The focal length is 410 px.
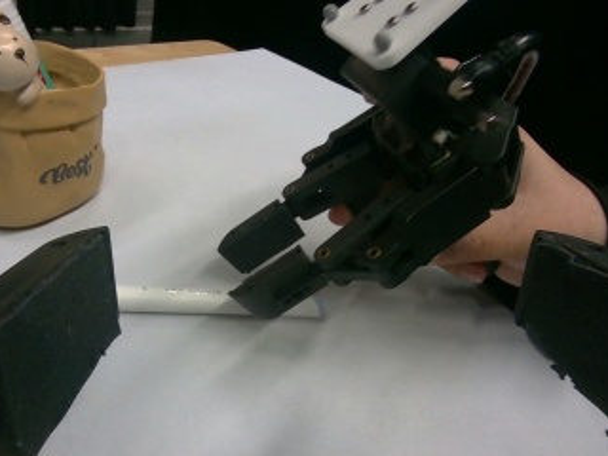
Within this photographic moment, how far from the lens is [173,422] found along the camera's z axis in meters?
0.164

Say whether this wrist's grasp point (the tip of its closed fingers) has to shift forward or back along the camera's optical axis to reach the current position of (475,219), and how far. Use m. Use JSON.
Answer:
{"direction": "forward", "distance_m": 0.052}

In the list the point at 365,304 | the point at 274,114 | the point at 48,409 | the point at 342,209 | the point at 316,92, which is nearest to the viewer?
the point at 48,409

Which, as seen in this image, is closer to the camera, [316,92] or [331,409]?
[331,409]

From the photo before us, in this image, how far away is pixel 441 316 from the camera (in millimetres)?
270

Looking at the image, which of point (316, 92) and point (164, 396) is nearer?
point (164, 396)

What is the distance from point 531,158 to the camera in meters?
0.204

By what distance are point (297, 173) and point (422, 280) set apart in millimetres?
138

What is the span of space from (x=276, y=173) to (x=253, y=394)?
0.203 meters

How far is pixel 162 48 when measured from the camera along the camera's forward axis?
22.55 inches

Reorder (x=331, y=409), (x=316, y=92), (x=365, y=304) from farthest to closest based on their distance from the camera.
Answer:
(x=316, y=92), (x=365, y=304), (x=331, y=409)

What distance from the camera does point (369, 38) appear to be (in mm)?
157

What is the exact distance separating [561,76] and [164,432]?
1.157 meters

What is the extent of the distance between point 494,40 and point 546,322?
1.160 metres

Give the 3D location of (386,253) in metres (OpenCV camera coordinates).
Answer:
(0.032, 0.010, 0.163)

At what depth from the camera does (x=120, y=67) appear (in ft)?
1.398

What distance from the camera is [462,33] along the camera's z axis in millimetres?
1074

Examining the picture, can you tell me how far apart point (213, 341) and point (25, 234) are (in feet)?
0.391

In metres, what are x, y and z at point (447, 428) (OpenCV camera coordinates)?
(0.069, 0.098, 0.204)

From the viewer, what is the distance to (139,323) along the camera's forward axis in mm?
194

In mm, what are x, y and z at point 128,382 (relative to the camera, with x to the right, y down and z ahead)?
(-75, 66, 170)

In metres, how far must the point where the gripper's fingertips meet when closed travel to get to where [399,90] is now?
0.082

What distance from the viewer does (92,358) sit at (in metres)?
0.078

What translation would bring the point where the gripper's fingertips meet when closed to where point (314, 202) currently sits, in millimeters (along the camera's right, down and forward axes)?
(3, -21, 104)

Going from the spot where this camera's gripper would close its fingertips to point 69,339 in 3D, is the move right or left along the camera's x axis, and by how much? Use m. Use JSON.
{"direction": "left", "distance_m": 0.044}

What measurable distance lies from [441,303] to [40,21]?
2.396m
